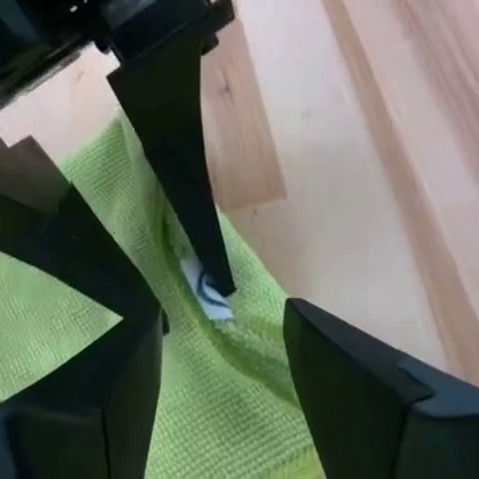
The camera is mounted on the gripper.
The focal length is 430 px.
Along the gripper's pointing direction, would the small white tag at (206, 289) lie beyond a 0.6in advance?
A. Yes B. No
A
